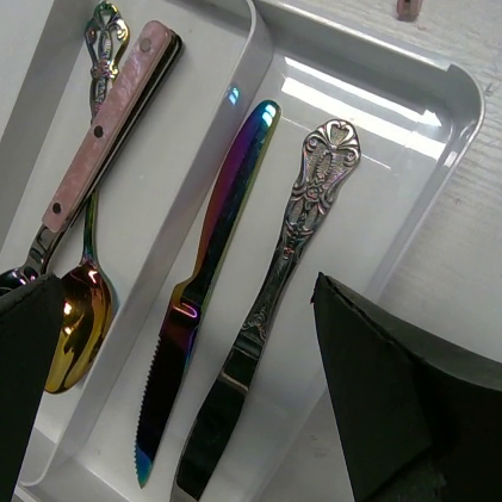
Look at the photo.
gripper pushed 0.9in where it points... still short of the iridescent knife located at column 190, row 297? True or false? True
